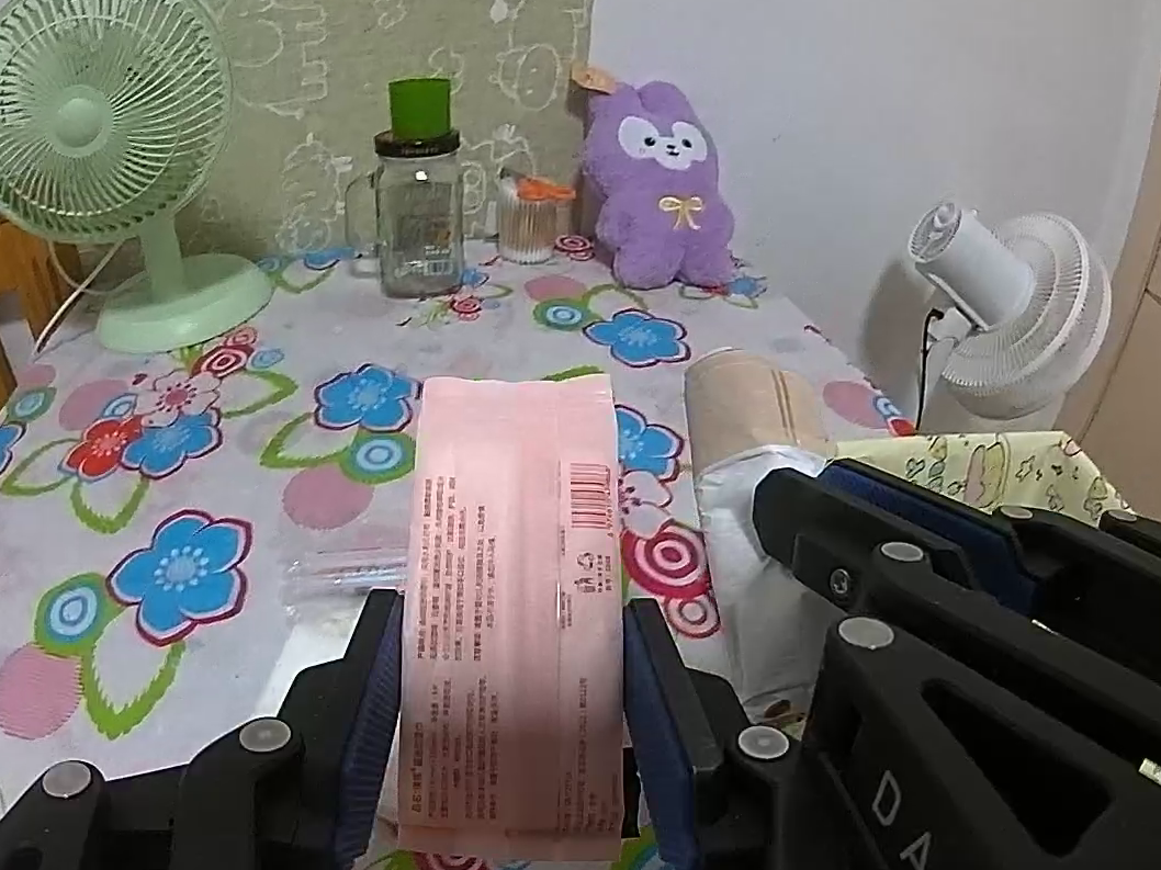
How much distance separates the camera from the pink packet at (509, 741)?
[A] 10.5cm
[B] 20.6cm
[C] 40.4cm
[A] 10.5cm
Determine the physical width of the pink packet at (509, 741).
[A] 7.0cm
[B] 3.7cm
[B] 3.7cm
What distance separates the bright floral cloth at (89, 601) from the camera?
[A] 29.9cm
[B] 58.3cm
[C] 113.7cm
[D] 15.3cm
[A] 29.9cm
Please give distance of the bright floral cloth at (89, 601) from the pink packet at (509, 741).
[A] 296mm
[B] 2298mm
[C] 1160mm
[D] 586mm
[A] 296mm
